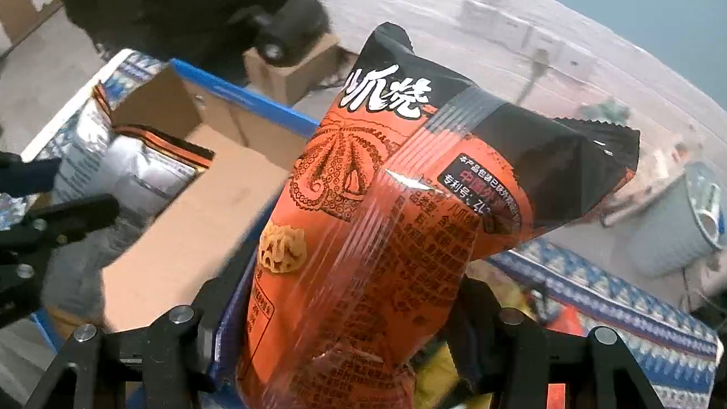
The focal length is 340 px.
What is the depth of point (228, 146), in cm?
42.5
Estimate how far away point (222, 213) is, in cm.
37.5
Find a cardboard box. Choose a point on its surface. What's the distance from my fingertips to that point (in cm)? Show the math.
Where the fingertips would meet: pixel (348, 258), depth ≈ 12.9 cm
Cardboard box: pixel (283, 85), depth ≈ 90.8 cm
Forward = object depth - fingertip depth = 90.8 - 12.9 = 77.9 cm
Right of the fingertips ≈ -16.8 cm
Down from the fingertips ≈ -24.7 cm
Straight-line distance = √(forward² + right² + down²) = √(77.9² + (-16.8)² + (-24.7)²) = 83.4 cm
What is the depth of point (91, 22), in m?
0.641
